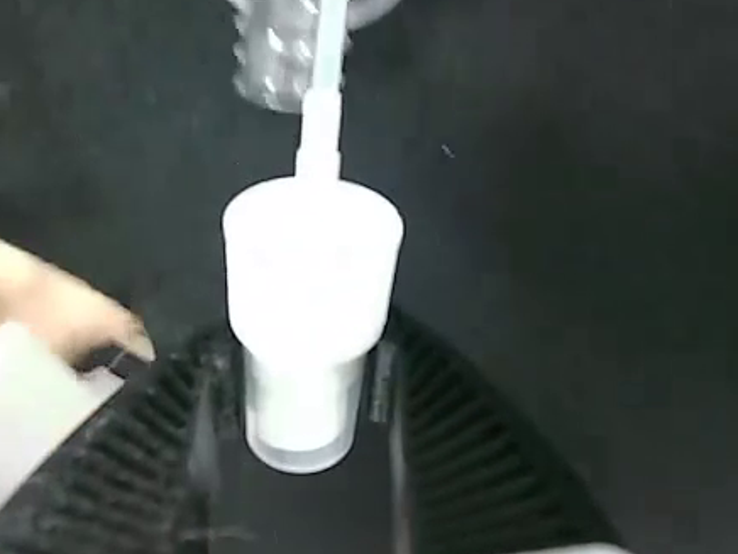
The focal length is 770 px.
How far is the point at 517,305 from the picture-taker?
0.641 ft

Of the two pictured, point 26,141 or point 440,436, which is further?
point 26,141

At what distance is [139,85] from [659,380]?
15.0 centimetres

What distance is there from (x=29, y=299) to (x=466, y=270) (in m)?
0.11

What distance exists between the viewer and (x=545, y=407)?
21.2 cm

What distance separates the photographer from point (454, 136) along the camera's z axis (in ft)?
0.56

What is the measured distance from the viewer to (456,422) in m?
0.11

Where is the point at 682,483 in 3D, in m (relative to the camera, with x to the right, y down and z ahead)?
(0.088, 0.058, 0.225)

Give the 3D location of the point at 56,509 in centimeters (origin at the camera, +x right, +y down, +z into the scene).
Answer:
(-3.6, 2.7, 9.0)

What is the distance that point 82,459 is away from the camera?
9.8cm

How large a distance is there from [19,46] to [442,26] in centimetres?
9.1

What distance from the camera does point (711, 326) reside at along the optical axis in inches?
7.80

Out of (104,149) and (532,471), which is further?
(104,149)

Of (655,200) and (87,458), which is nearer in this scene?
(87,458)

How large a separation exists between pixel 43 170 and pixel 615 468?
172 millimetres

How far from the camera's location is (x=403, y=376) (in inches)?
4.59

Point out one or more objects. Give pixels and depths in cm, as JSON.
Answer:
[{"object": "black bench", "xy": [652, 94], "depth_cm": 16.6}]

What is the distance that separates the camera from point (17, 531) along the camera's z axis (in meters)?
0.09
